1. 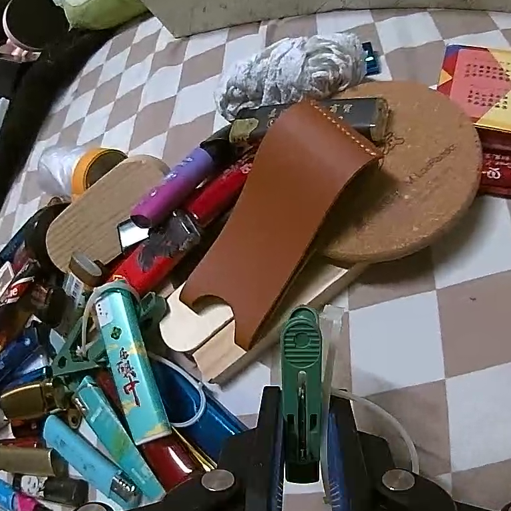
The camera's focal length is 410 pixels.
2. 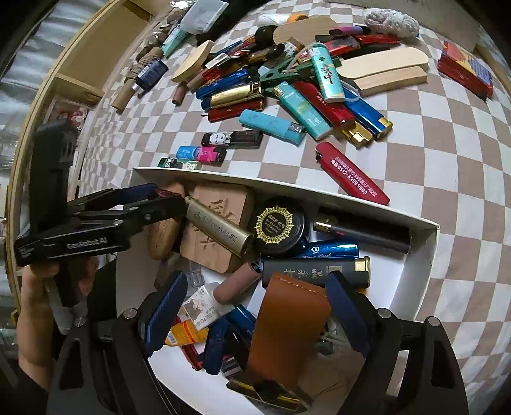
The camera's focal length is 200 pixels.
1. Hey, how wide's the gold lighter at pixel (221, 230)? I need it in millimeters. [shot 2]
20 mm
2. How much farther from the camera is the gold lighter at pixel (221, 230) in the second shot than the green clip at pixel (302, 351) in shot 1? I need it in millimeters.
32 mm
